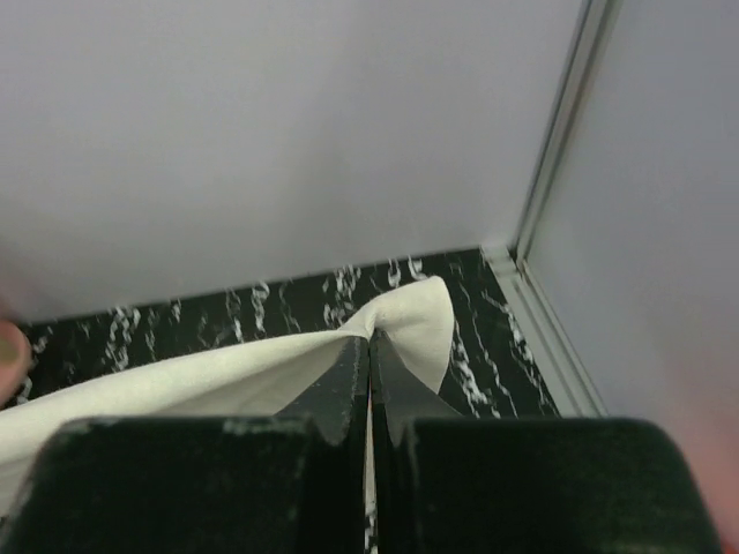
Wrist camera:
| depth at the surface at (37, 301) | 0.673 m |
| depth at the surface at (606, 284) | 0.578 m |
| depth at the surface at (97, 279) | 0.664 m |
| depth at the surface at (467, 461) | 0.032 m |
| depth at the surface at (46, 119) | 0.475 m |
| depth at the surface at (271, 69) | 0.481 m |
